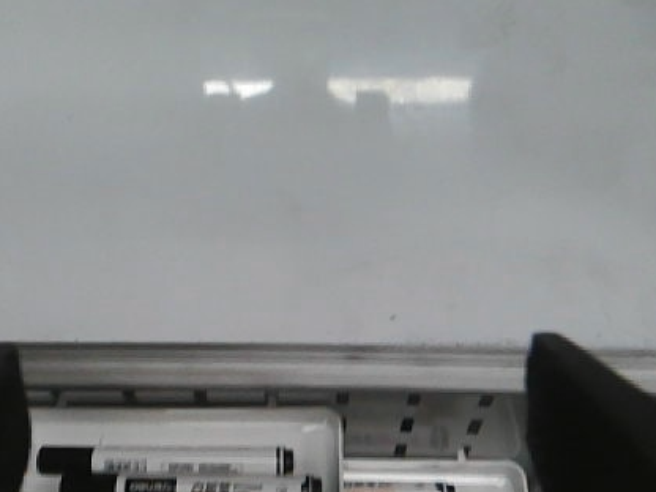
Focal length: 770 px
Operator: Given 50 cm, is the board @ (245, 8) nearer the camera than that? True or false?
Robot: True
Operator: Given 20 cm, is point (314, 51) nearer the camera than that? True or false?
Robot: False
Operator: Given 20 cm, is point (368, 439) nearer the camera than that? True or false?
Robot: False
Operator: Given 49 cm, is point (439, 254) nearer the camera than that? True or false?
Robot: True
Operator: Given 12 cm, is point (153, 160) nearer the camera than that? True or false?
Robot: False
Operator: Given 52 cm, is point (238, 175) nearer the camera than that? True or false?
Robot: True
